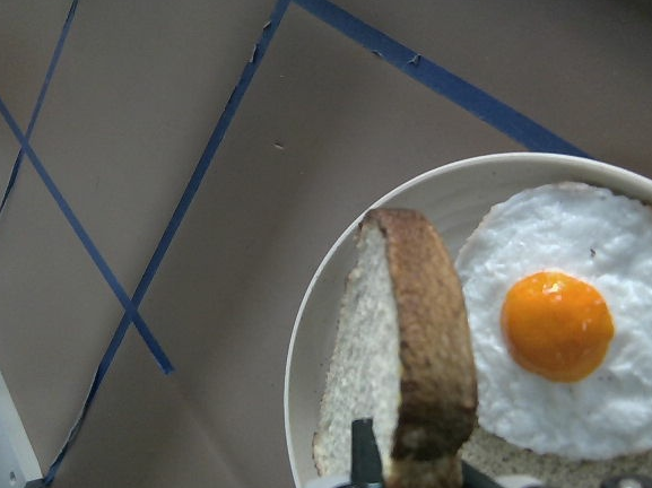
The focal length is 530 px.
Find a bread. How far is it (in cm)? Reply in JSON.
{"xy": [403, 348], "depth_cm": 11.2}
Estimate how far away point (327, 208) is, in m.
0.27
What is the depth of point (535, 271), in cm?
18.0
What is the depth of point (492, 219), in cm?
19.5
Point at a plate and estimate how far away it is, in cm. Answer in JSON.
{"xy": [457, 193], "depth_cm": 21.1}
